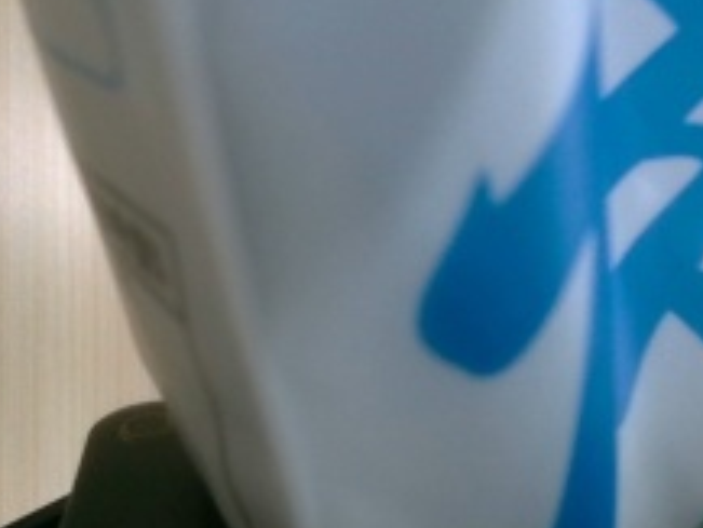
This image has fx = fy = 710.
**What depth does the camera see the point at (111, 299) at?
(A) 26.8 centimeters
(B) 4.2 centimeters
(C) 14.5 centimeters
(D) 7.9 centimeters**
(A) 26.8 centimeters

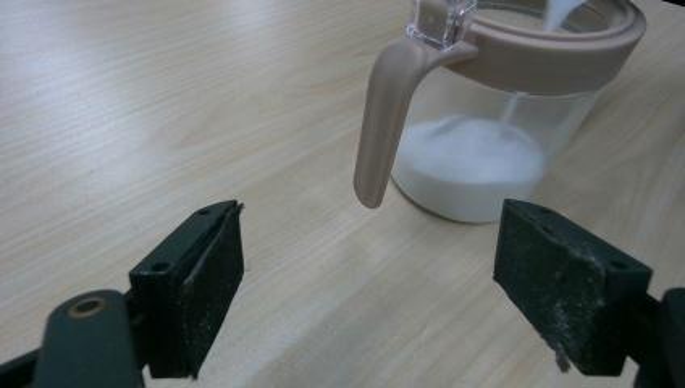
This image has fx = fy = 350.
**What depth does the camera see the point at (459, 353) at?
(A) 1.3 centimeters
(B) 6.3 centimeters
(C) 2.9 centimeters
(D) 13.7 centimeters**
(D) 13.7 centimeters

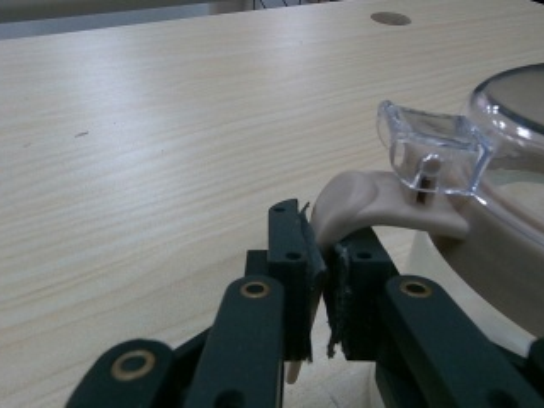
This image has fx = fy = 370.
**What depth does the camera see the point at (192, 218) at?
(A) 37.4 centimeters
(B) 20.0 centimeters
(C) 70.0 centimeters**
(B) 20.0 centimeters

